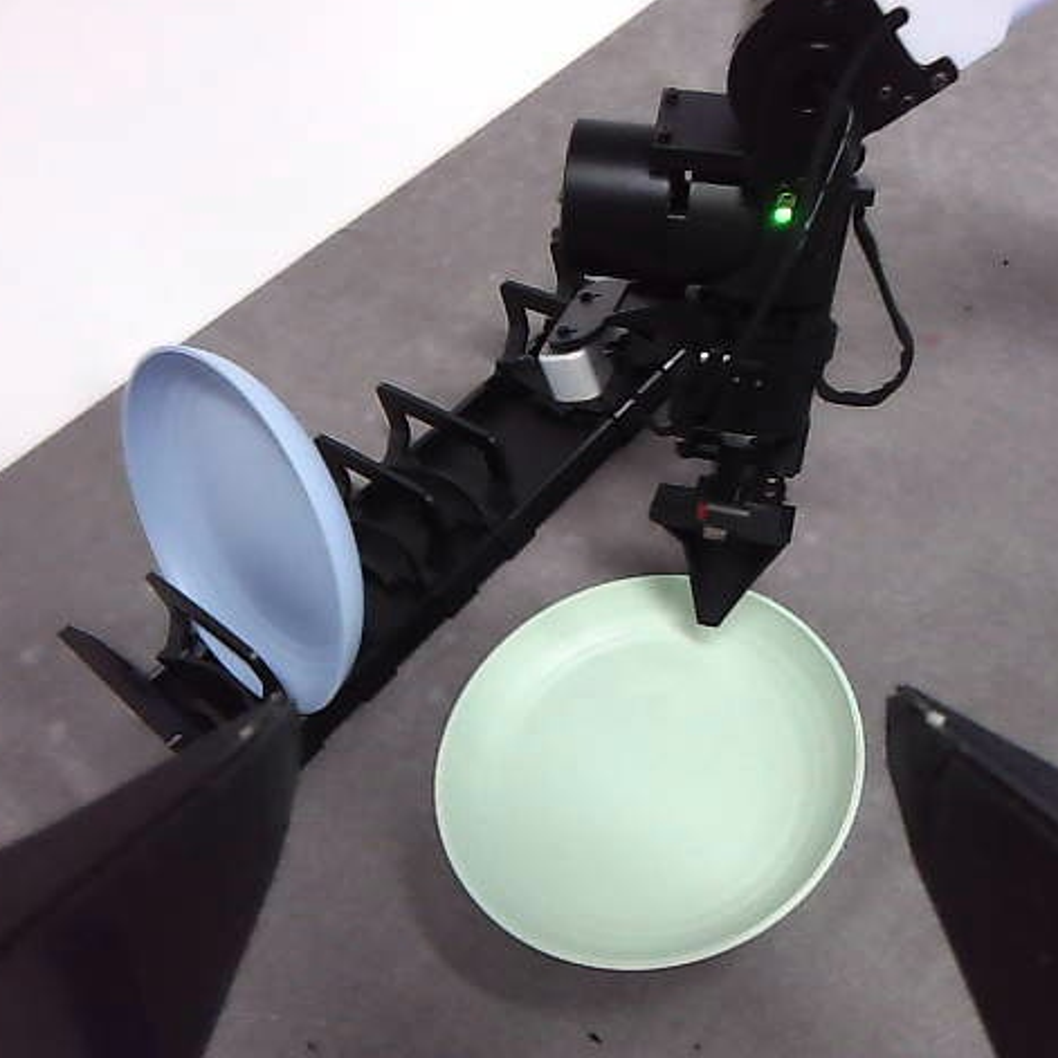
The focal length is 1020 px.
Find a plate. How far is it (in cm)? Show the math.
Pixel: (650, 776)
Endpoints: (455, 870), (842, 677)
Span in pixels = √((842 - 455)² + (870 - 677)²) = 432 px
Real span ≈ 20.0 cm
Depth = focal length × real span / span in pixels = 1020 × 20.0 / 432 = 47.2 cm
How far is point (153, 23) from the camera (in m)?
0.744
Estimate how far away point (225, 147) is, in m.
0.820
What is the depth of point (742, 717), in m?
0.496
